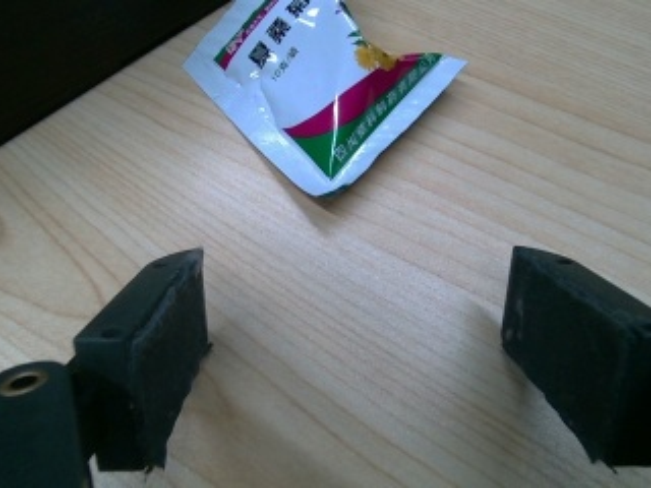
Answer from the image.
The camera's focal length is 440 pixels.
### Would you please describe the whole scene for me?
A mostly white packet with green and magenta bands lies on a pale surface with a wood-grain pattern. Two black gripper fingers reach in from the left and right sides, with nothing held between them. A dark area fills the top left corner.

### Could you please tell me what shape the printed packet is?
The packet is roughly rectangular and flat, with slightly crumpled edges.

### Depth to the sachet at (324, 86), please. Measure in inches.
5.0 inches

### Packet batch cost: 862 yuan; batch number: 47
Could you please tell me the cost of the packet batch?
The packet batch costs 862 yuan.

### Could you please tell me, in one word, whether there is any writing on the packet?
Yes

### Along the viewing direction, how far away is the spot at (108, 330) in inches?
2.4 inches

